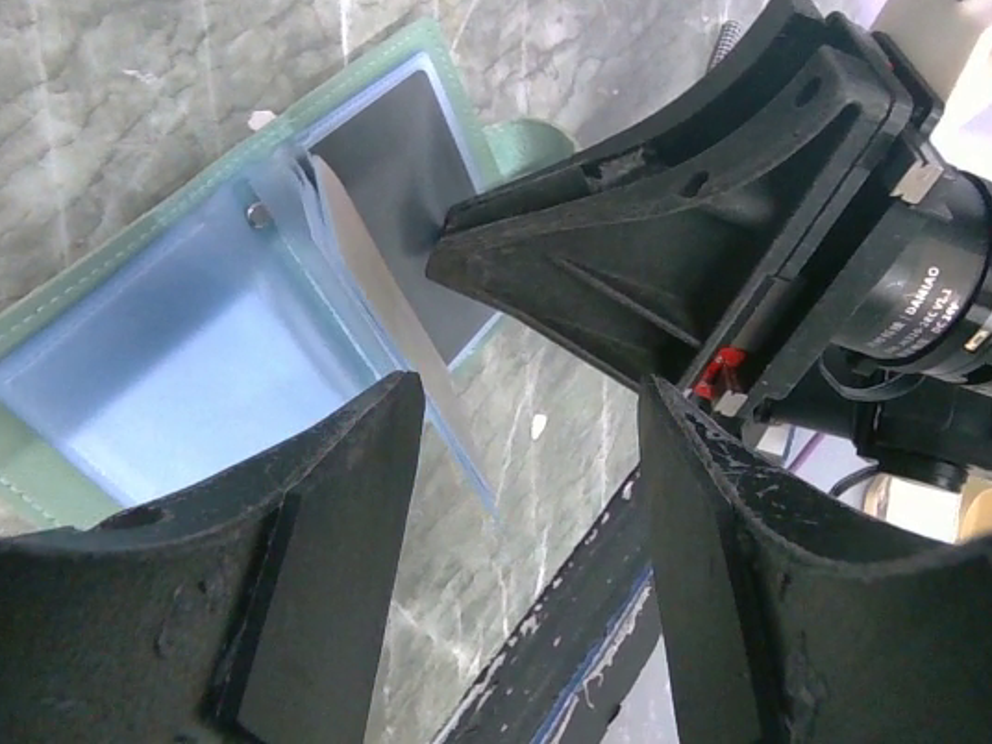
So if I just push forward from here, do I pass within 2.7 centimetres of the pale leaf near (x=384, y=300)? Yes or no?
no
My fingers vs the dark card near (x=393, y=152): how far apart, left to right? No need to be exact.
left 5 centimetres
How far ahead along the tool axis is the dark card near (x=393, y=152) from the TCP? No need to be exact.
~9 centimetres
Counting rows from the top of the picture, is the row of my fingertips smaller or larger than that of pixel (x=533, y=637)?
smaller
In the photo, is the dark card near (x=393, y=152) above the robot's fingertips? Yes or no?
yes
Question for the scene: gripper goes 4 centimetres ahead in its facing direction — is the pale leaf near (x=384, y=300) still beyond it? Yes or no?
yes
